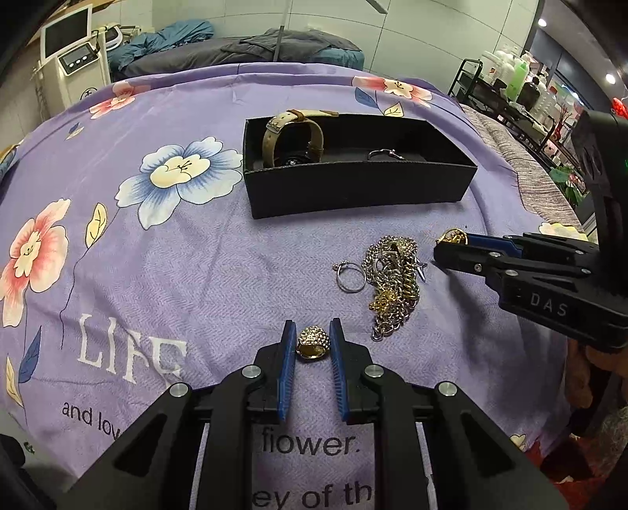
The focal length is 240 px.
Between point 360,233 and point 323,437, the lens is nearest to point 323,437.
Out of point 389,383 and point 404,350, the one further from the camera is point 404,350.
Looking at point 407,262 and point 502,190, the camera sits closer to point 407,262.
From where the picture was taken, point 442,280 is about 5.9 in away.
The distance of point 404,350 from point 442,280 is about 2.3 in.
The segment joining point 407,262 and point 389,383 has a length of 3.9 in.
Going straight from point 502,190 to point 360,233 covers 10.1 in.
